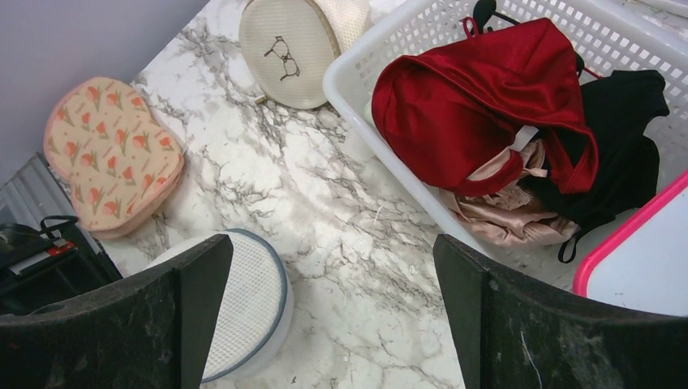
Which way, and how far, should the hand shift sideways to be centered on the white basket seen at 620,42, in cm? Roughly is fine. Right by 27 cm.
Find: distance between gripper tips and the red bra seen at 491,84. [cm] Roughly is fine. 24 cm.
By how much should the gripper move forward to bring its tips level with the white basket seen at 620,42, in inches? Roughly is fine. 10 in.
